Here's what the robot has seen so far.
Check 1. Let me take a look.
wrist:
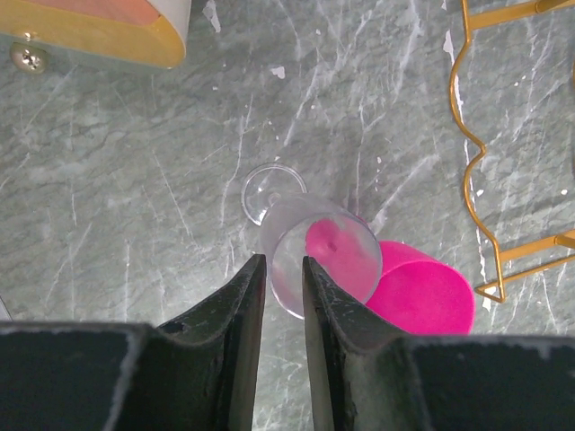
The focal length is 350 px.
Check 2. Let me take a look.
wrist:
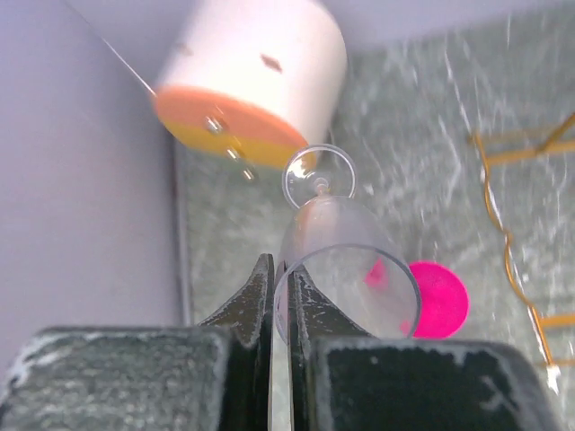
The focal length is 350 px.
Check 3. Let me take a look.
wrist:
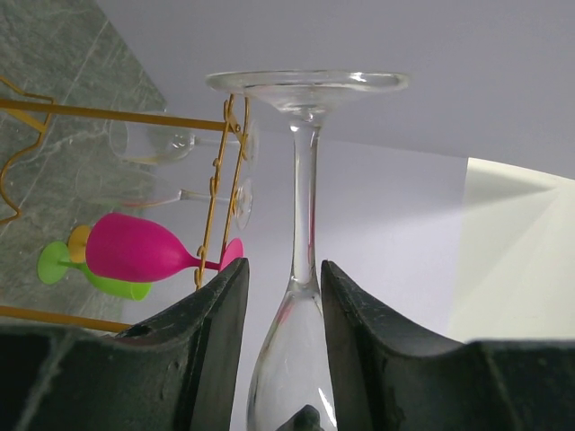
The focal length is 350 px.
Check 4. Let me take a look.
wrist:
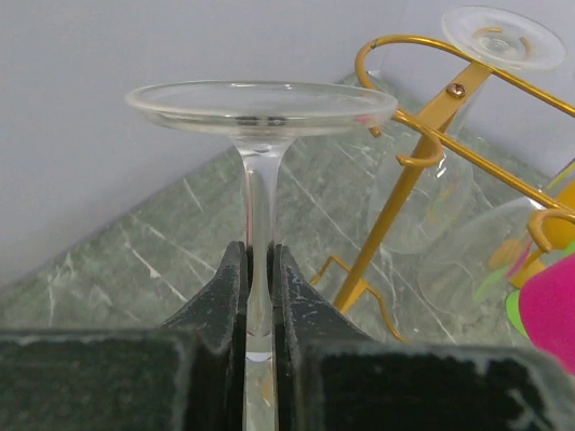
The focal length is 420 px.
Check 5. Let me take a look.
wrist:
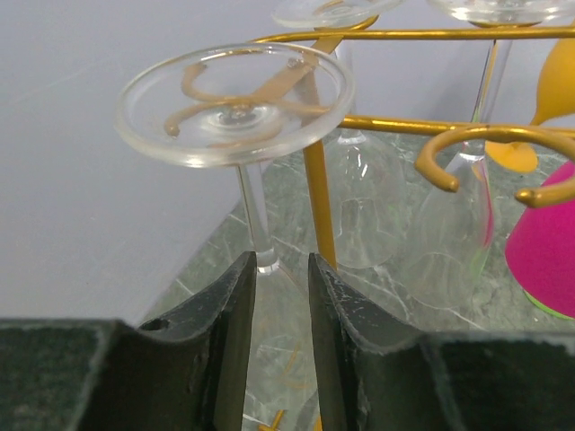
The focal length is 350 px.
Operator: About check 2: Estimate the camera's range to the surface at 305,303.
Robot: It's about 9.6 cm away.
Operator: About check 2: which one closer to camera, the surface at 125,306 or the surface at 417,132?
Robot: The closer one is the surface at 125,306.
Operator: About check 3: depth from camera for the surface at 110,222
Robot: Maybe 41.9 cm.
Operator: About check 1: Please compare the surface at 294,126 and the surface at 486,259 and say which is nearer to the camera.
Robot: The surface at 294,126, it seems.
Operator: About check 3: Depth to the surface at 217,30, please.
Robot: Estimated at 64.9 cm.
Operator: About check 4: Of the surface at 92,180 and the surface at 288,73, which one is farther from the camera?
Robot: the surface at 288,73
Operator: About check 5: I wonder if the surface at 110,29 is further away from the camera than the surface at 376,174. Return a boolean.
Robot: True
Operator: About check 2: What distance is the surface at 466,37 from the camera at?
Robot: 62.1 cm.
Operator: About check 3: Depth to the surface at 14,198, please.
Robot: I'd estimate 50.6 cm.
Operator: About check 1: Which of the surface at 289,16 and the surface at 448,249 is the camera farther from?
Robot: The surface at 448,249 is more distant.
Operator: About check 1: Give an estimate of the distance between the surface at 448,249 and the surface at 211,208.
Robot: The distance is about 27.0 cm.
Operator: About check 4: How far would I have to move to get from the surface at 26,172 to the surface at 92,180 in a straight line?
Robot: About 8.2 cm apart.
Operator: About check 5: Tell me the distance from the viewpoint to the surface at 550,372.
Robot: The camera is 3.3 cm from the surface at 550,372.
